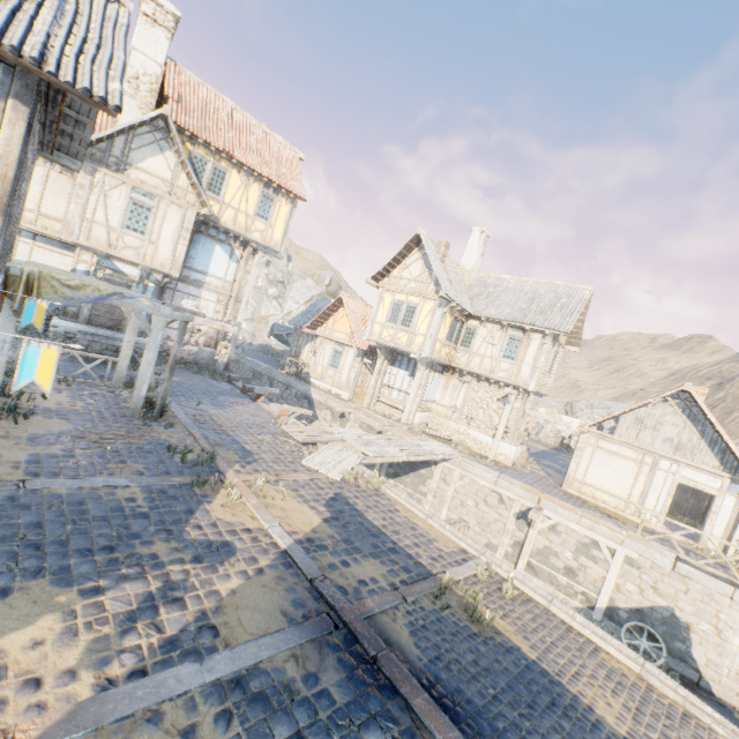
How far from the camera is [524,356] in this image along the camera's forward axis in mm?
18719

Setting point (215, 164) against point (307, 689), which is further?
point (215, 164)

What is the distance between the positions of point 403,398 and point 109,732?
61.5ft

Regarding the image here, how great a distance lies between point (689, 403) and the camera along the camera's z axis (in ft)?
49.5

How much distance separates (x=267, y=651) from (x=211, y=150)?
60.6 feet

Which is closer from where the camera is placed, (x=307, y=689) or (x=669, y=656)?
(x=307, y=689)

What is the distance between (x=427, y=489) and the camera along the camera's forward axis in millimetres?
17453

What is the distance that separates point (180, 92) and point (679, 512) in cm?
3112

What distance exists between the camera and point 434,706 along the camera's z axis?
162 inches

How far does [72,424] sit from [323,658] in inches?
297

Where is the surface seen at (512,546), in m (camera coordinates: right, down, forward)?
(5.81, 7.22, 15.05)

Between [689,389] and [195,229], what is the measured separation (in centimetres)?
2213

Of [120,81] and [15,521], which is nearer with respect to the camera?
[15,521]

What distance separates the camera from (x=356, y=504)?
8750mm

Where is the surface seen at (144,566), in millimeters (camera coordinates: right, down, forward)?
(-2958, 2593, 4867)

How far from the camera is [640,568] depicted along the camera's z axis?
41.5ft

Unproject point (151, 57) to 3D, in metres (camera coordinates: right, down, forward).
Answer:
(-9.24, -13.26, 15.69)

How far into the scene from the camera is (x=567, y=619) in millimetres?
6676

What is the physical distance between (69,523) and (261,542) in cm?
270

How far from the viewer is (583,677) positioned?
214 inches

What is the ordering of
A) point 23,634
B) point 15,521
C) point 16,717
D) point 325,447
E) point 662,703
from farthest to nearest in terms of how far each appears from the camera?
1. point 325,447
2. point 662,703
3. point 15,521
4. point 23,634
5. point 16,717

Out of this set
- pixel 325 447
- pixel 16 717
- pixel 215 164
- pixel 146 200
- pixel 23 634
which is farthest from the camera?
pixel 215 164

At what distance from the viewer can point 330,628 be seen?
4.80m
